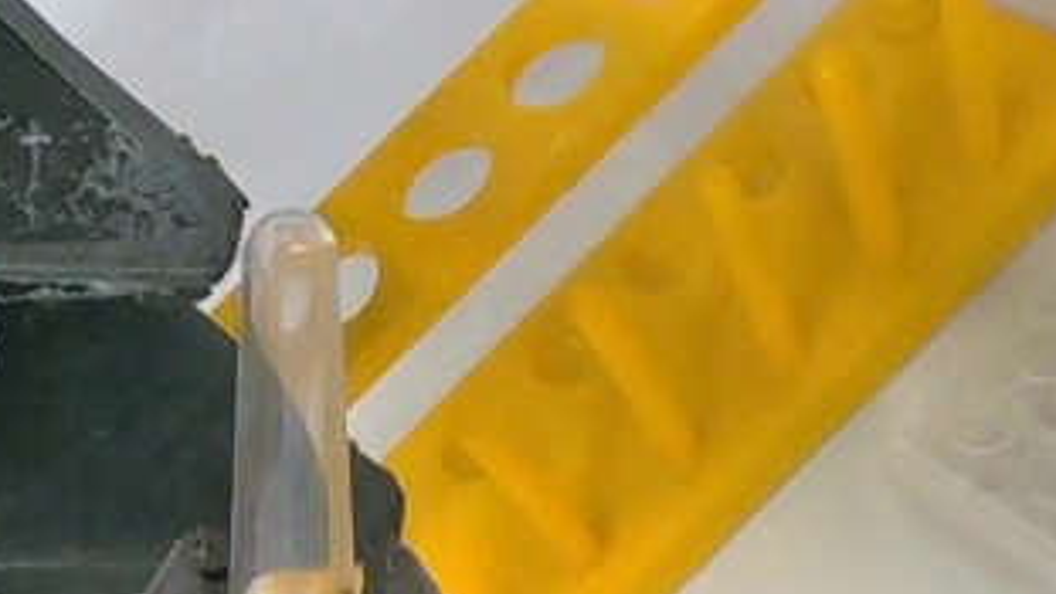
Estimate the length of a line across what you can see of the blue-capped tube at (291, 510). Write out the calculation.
Physical span: about 1.1 cm
Opposite edges: (235, 510), (348, 510)
Span in pixels = 348 - 235 = 113 px
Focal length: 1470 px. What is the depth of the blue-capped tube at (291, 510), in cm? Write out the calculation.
Depth = focal length * physical span / span in pixels = 1470 * 1.1 / 113 = 14.3 cm
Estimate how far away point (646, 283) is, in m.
0.355
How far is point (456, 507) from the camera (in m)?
0.350
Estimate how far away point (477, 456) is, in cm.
33.0
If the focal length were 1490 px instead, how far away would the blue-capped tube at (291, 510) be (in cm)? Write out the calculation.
Depth = focal length * physical span / span in pixels = 1490 * 1.1 / 113 = 14.5 cm
